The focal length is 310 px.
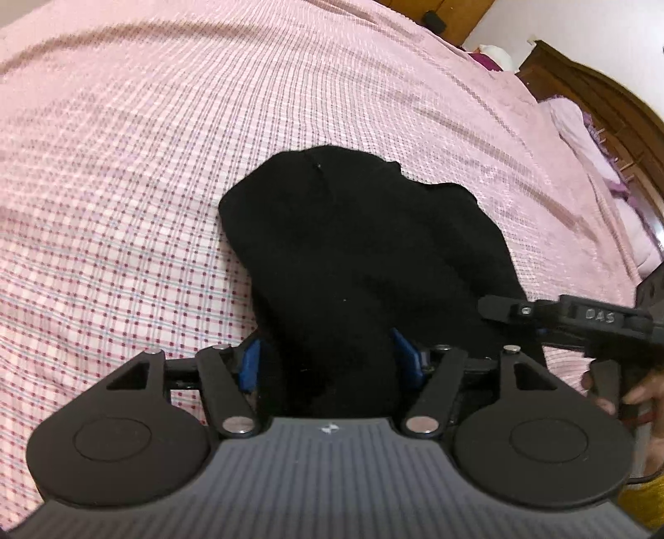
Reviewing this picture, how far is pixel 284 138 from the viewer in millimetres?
258

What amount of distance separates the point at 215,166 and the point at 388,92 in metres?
0.316

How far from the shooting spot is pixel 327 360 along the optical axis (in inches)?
5.36

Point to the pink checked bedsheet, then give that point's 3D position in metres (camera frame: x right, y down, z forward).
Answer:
[125,207], at (-0.129, -0.034, 0.160)

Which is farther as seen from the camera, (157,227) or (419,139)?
(419,139)

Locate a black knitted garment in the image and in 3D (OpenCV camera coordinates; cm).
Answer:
(357, 249), at (1.5, -0.8, 17.7)

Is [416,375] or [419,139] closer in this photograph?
[416,375]

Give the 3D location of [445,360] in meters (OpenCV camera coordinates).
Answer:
(0.036, 0.031, 0.091)

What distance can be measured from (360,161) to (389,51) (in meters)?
0.554

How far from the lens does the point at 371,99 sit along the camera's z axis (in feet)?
1.249

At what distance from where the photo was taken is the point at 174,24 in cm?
28.1

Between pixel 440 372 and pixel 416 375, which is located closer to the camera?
pixel 440 372

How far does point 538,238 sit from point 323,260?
0.404 m

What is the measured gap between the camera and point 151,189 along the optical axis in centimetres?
17.6

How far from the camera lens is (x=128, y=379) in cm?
7.5

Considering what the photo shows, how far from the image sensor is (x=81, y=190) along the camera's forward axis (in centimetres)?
14.8

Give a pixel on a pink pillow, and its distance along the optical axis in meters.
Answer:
(581, 125), 1.033 meters

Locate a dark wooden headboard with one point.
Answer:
(602, 104)

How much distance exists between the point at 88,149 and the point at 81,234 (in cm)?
7.5

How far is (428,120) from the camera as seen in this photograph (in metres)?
0.428

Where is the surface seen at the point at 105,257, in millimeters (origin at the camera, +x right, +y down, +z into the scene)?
(-128, -3, 142)
